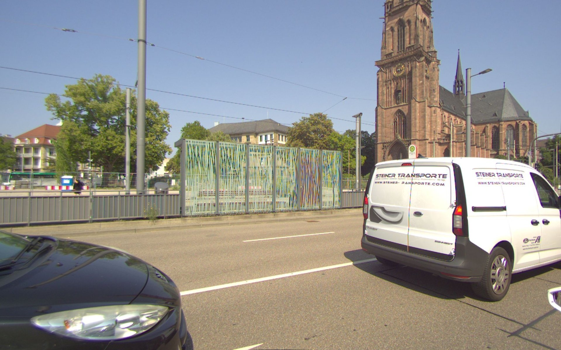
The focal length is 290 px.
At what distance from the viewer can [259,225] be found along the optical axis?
977cm

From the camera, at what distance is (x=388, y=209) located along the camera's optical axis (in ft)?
14.0

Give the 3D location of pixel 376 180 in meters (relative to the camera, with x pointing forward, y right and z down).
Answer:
(4.45, 1.46, 0.06)

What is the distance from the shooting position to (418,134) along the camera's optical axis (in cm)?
7015

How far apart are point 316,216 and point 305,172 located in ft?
6.45

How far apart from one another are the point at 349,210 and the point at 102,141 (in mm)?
50465

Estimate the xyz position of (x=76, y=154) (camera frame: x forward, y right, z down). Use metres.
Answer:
(51.05, -36.66, -3.86)

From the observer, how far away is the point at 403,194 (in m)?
4.00

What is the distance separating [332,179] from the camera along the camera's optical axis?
13622 millimetres

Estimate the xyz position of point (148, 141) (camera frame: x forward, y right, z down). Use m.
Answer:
(62.49, -29.21, -7.45)

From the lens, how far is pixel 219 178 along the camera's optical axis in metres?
10.7

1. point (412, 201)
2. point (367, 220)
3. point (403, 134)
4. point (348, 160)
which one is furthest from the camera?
point (403, 134)

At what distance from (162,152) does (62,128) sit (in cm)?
1699

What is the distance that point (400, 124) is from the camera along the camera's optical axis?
74.2 m

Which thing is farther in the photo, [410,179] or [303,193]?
[303,193]

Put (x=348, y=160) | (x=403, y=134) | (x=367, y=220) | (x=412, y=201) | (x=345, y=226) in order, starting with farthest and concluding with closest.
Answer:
(x=403, y=134), (x=348, y=160), (x=345, y=226), (x=367, y=220), (x=412, y=201)

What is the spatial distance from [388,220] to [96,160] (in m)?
62.2

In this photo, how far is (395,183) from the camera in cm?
415

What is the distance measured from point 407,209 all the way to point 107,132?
58529mm

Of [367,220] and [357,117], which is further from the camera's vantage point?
[357,117]

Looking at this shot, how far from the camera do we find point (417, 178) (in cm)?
391

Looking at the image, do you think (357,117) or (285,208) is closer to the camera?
(285,208)

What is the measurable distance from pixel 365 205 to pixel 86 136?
5840 cm
